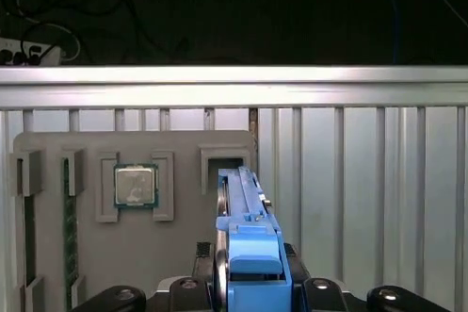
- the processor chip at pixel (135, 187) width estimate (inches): 1.4
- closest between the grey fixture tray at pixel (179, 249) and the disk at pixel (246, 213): disk
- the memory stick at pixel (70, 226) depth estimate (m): 0.304
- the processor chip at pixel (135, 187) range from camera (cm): 31.0
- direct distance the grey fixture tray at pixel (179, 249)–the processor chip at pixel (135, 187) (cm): 6.9
